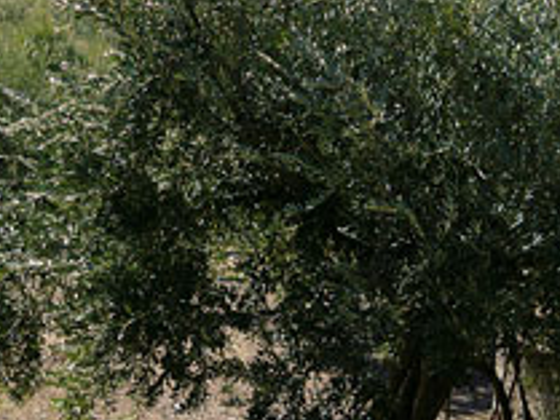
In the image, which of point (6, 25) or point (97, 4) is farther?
point (6, 25)

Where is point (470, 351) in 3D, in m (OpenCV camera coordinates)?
(1.22, 0.93, 8.40)

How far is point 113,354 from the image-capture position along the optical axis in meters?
9.46

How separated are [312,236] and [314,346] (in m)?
0.80

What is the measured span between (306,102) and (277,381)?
2.17 metres

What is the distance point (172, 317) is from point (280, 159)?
1.55m

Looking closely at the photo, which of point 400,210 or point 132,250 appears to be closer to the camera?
point 400,210

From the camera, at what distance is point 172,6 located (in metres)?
9.00

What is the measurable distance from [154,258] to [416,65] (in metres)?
2.40

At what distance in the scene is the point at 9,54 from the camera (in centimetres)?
3233

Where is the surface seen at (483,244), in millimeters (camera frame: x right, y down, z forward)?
(1270, 215, 8102)

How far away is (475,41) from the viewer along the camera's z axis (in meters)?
8.67

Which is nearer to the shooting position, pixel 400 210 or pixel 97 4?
pixel 400 210

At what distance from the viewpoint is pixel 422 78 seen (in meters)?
8.56

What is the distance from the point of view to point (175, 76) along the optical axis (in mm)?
8969

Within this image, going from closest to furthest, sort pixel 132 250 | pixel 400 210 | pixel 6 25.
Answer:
pixel 400 210, pixel 132 250, pixel 6 25

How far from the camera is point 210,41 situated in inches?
356

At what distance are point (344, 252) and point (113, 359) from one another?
1940mm

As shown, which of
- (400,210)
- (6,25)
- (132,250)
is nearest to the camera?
(400,210)

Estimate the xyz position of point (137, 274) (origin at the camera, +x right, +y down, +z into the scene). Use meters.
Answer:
(-1.06, 0.48, 9.18)

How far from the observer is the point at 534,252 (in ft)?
26.9

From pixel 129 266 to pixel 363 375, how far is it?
1858 mm

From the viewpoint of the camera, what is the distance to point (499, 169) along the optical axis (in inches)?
323
